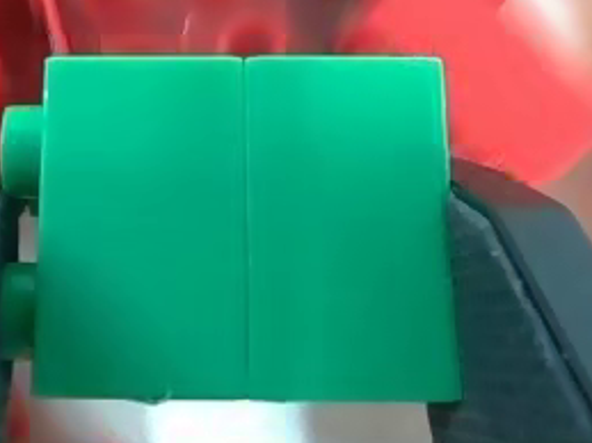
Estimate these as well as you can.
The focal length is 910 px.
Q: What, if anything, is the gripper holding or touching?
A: The gripper is holding green toy bricks with round studs.
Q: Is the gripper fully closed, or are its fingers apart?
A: The fingers of the gripper are apart rather than fully closed.
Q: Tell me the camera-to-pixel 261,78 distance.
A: Looks like 9.0cm.
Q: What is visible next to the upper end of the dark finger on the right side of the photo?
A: A blurred red object is visible next to the upper end of the dark finger.
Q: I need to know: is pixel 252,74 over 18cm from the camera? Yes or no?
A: no
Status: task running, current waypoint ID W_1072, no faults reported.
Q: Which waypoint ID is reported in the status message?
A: The reported waypoint ID is W_1072.
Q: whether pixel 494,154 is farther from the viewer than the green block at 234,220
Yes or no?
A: yes
